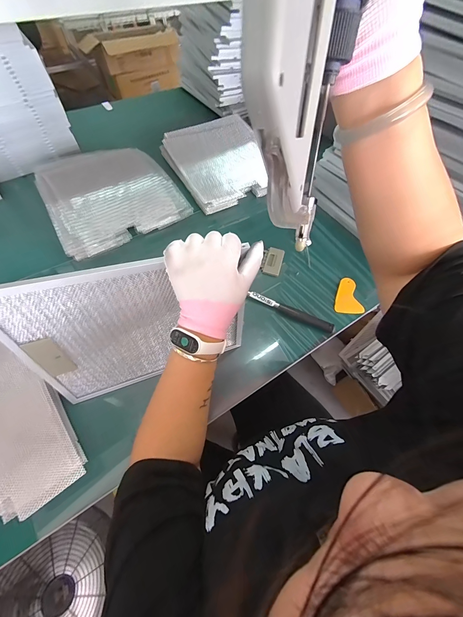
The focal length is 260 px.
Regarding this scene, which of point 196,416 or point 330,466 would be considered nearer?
point 330,466

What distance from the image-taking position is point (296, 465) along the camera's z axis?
305 mm

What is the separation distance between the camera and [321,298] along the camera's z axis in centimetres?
98.0

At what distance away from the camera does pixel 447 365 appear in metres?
0.23

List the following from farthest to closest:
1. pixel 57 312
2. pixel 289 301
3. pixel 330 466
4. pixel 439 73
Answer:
pixel 289 301
pixel 439 73
pixel 57 312
pixel 330 466

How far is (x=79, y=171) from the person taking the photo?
715mm

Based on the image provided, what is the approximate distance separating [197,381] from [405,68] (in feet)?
1.17

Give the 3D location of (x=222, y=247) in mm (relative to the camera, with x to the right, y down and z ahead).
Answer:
(-10, -73, 307)

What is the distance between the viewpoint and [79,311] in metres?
0.35

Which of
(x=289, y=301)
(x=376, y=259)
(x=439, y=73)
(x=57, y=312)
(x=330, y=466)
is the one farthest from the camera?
(x=289, y=301)

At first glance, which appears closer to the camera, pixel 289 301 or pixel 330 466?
pixel 330 466

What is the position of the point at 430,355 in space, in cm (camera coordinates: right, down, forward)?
(19.0, 4.5, 24.8)

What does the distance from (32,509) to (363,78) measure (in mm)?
641

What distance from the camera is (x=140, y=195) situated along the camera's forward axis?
68.1 centimetres

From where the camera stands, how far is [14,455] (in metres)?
0.42

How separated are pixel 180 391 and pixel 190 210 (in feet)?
1.69

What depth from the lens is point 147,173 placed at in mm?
717

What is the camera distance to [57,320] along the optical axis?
1.141 ft

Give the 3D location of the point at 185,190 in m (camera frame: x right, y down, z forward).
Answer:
(-0.146, -0.374, 0.823)

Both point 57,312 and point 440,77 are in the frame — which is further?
point 440,77

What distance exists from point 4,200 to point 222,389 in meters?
0.91

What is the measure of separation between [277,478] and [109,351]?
30.8cm

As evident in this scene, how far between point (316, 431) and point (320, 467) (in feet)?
0.13
